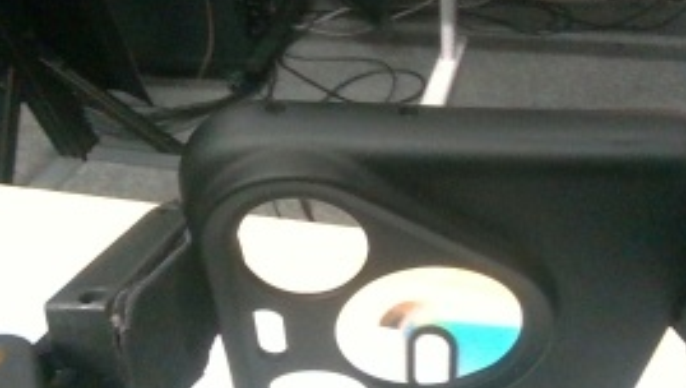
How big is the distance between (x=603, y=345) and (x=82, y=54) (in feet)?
5.18

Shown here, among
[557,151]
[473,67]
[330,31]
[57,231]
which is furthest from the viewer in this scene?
[330,31]

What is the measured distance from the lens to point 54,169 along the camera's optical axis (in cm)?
158.4

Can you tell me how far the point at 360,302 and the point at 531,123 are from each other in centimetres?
3.5

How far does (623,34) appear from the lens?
5.522 feet

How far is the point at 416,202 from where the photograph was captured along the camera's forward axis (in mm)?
72

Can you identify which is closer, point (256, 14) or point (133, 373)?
point (133, 373)

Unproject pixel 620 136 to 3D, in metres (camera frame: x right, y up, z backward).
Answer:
(0.036, 0.007, -0.069)

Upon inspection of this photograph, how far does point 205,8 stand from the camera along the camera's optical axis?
1471 millimetres

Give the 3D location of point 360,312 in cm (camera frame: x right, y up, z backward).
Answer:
(0.3, -1.8, -8.3)

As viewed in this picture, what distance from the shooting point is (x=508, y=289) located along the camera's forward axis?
3.07 inches

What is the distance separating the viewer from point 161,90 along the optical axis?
5.667ft

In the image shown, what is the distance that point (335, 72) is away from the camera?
1.74 meters

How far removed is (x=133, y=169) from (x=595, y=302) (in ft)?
5.24

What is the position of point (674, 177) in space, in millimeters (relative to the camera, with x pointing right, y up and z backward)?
(43, 2, -69)

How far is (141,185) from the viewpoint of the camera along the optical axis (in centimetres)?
150.6

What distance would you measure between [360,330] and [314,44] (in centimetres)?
187.3

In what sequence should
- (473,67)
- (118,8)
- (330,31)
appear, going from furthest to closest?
(330,31), (473,67), (118,8)

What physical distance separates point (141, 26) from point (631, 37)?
1.45 meters

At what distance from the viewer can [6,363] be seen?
0.07 meters

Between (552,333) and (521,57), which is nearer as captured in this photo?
(552,333)

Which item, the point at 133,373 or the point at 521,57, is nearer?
the point at 133,373
